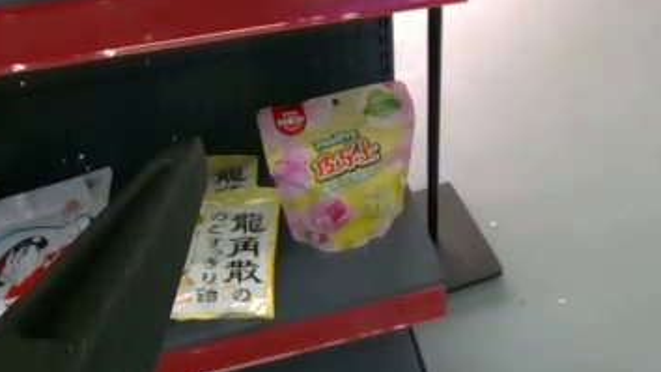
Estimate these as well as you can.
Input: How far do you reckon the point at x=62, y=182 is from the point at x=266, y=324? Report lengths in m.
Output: 0.33
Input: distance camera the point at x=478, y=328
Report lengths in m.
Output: 1.25
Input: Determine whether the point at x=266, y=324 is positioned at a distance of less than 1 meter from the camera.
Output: Yes.
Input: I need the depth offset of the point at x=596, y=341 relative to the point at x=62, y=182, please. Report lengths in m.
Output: 0.40
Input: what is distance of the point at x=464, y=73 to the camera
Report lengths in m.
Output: 1.83
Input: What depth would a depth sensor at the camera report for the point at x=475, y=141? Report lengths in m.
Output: 1.64
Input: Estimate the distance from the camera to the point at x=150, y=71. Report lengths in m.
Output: 0.80
